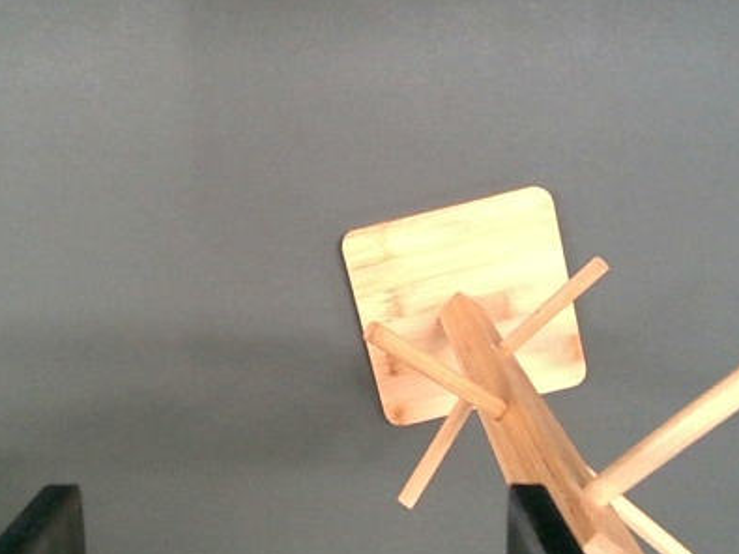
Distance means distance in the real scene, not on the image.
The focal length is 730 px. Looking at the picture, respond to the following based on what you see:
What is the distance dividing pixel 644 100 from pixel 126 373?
0.45m

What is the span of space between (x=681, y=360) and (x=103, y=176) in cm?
47.4

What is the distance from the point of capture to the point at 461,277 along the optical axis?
554 mm

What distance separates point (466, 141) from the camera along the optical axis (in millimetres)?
546

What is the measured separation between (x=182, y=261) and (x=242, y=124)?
4.56 inches

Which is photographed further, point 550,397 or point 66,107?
point 550,397

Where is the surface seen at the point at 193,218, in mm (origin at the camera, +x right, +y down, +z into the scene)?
(-136, -45, 552)

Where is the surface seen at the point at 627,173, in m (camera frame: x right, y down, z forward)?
(0.194, -0.079, 0.555)

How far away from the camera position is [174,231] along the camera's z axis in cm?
55.3

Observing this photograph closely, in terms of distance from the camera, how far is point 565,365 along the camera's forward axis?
57.4 centimetres

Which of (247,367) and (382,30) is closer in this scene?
(382,30)

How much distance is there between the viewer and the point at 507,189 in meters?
0.55

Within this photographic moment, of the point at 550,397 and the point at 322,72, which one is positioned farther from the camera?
the point at 550,397

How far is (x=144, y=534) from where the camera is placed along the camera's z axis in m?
0.60

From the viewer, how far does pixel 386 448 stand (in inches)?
23.41

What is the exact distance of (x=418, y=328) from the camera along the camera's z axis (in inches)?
22.13

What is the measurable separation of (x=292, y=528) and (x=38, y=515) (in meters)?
0.50
